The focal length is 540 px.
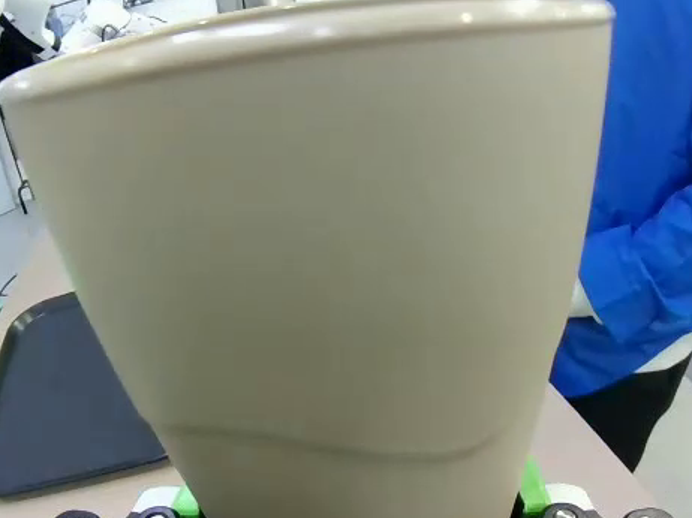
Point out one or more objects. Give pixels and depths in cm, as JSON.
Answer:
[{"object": "tray", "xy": [54, 394], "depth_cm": 50.5}, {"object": "held tan cup", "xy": [325, 291], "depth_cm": 5.9}]

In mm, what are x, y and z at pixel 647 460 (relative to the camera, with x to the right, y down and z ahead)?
(859, 564, 1313)

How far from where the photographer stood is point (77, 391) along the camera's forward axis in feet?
1.67

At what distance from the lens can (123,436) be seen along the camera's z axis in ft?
1.46

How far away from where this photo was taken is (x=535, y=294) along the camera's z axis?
6.6 cm

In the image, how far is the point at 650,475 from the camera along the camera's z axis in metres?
1.26

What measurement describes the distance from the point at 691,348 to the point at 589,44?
0.68m

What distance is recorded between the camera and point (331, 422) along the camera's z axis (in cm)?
6.9

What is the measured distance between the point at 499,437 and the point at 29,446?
508 millimetres

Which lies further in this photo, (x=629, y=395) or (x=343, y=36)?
(x=629, y=395)

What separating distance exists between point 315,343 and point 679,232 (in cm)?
52.9

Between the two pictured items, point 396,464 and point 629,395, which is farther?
point 629,395

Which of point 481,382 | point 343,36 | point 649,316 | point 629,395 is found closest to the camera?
point 343,36

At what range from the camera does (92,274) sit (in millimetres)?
64

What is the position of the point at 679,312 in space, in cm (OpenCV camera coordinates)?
(34.8, 5.2, 49.5)

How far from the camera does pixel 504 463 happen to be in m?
0.08

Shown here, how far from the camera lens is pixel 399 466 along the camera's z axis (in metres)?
0.07

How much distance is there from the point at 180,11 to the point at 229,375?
433.2 cm
